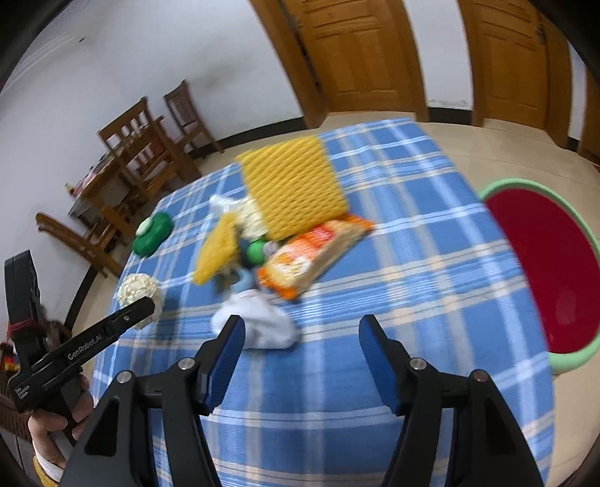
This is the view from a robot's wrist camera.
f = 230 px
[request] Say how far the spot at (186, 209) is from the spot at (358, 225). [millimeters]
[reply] About 317 millimeters
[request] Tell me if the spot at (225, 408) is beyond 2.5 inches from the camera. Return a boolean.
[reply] True
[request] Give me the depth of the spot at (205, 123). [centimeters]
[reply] About 187.9 centimeters
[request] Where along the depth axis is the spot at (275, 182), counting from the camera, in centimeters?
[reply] About 18.4 centimeters
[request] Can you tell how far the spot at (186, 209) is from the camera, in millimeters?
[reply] About 372 millimeters
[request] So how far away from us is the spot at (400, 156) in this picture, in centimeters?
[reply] About 25.2 centimeters
